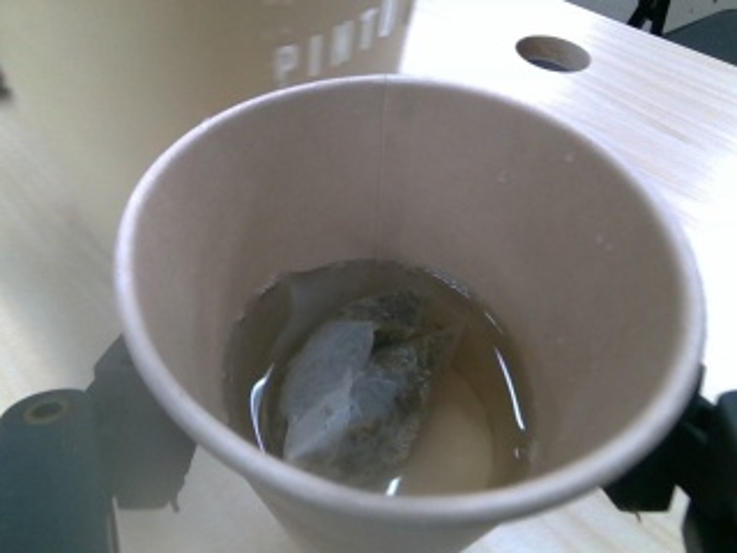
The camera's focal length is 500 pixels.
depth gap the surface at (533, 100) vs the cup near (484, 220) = 19.8 cm
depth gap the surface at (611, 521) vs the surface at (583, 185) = 7.1 cm
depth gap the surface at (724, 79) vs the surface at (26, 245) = 14.4 cm
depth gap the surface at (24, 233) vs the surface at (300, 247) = 7.9 cm
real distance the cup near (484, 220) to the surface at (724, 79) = 33.3 cm
